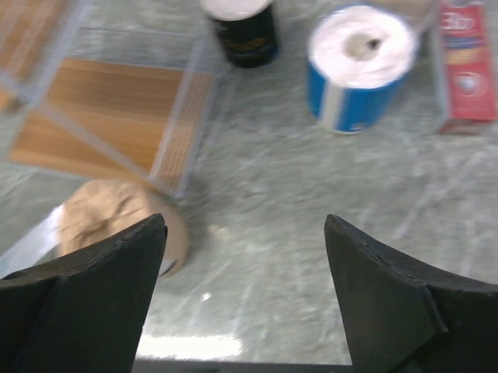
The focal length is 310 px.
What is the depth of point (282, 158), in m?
0.41
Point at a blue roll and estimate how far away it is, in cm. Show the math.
Pixel: (362, 66)
Opposite edges: (309, 37), (395, 94)
Size in the image = sqrt((395 - 309)^2 + (94 - 37)^2) = 103 px
Real size: about 11.4 cm
Distance = focal length * real size / size in the image = 310 * 11.4 / 103 = 34.3 cm
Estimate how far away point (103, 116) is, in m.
0.46
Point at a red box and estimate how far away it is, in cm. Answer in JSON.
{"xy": [465, 62], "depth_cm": 37.2}
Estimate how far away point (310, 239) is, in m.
0.38
